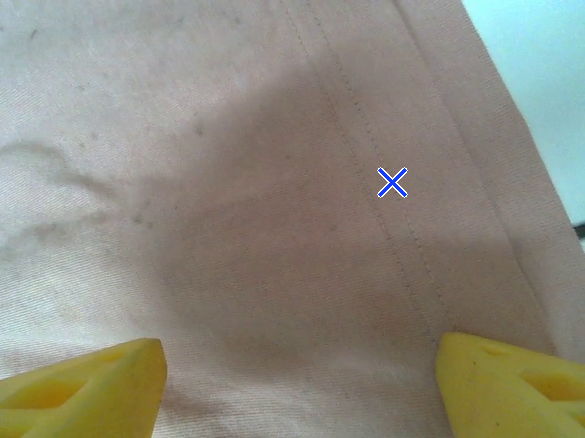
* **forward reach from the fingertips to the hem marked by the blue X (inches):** 1
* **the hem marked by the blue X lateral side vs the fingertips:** right
